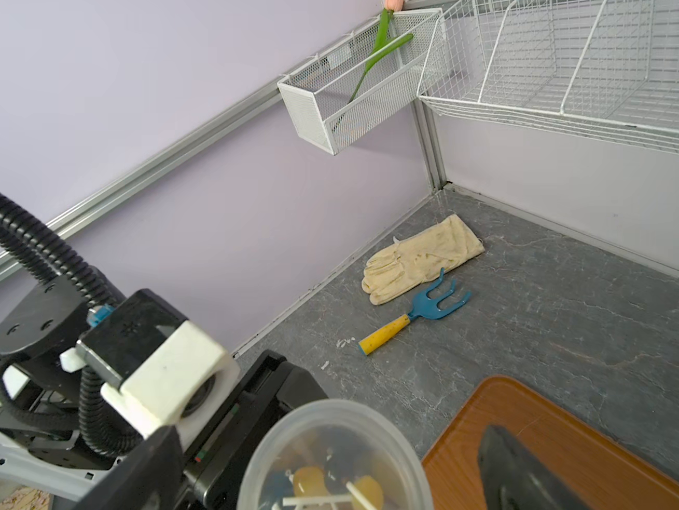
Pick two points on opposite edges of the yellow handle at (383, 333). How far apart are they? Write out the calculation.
Real size: about 10.1 cm
Edges: (361, 349), (408, 317)
Apparent size = sqrt((408 - 361)^2 + (349 - 317)^2) = 57 px
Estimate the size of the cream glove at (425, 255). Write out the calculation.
Real size: about 24.5 cm
Edges: (362, 285), (473, 233)
Apparent size = sqrt((473 - 362)^2 + (285 - 233)^2) = 123 px
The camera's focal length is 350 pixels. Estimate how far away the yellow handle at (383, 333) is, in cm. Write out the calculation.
Depth = focal length * real size / apparent size = 350 * 10.1 / 57 = 62.0 cm
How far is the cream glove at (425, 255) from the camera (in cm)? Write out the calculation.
Depth = focal length * real size / apparent size = 350 * 24.5 / 123 = 69.7 cm
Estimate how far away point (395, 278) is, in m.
0.710
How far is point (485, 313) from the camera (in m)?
0.589
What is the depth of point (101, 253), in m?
0.599
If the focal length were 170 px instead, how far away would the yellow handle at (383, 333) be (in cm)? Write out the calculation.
Depth = focal length * real size / apparent size = 170 * 10.1 / 57 = 30.1 cm
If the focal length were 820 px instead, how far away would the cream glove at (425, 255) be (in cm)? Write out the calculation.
Depth = focal length * real size / apparent size = 820 * 24.5 / 123 = 163.3 cm
